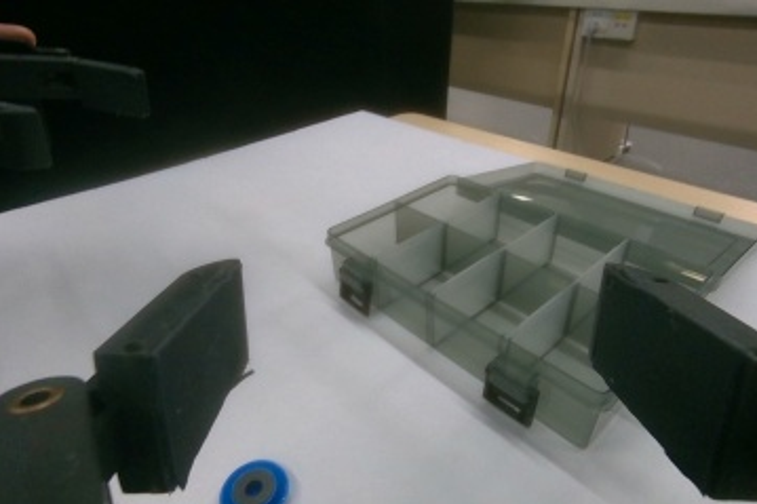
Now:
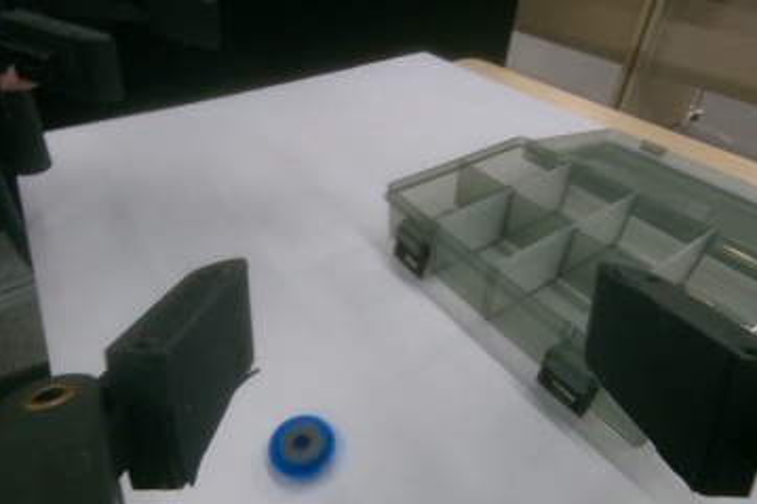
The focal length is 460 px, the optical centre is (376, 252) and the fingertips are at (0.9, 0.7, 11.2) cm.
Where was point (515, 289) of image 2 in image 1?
[456, 315]
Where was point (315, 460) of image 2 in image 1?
out of view
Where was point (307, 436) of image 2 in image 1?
[259, 481]
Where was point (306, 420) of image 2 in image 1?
[259, 465]
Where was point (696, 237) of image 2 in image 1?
[614, 247]
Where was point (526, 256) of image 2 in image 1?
[460, 281]
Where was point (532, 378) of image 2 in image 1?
[478, 396]
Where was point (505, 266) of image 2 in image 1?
[440, 292]
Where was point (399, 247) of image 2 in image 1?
[344, 289]
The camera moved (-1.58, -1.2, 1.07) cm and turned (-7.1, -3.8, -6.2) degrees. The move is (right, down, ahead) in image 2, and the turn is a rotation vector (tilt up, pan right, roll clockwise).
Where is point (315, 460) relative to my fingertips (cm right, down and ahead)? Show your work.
In image 1: out of view, so can't triangulate
Depth by eye: about 19.1 cm
Right of the camera = (x - centre x) * depth / focal length = (315 - 376) * 19.1 / 460 = -2.5 cm
Down from the camera = (y - centre y) * depth / focal length = (460 - 252) * 19.1 / 460 = 8.6 cm
Offset = (right, down, depth) - fingertips = (-2.5, 8.6, 19.1) - (0.9, 0.7, 11.2) = (-3.4, 7.9, 7.9) cm
Is that point where the fingertips would close? no
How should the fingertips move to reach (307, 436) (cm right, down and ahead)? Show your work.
In image 1: (259, 481)
Lens distortion: small
Corrected for the turn = (259, 481) rotated by (7.1, 3.8, 6.2) degrees = (276, 400)
Parallax in y = 400 - 436 = -36 px
Pixels from centre = 400 - 252 = 148 px
Depth = (focal length * move down - pixels from centre * move ahead) / parallax = (460 * (-1.2) - 148 * 1.07) / (-36) = (-552 - 158.36) / (-36) = -710.36 / (-36) = 19.7 cm
Right of the camera = (x - centre x) * depth / focal length = (307 - 376) * 19.7 / 460 = -3.0 cm
Down from the camera = (y - centre y) * depth / focal length = (436 - 252) * 19.7 / 460 = 7.9 cm
Offset = (right, down, depth) - fingertips = (-3.0, 7.9, 19.7) - (0.9, 0.7, 11.2) = (-3.9, 7.2, 8.5) cm
Is that point where the fingertips would close? no
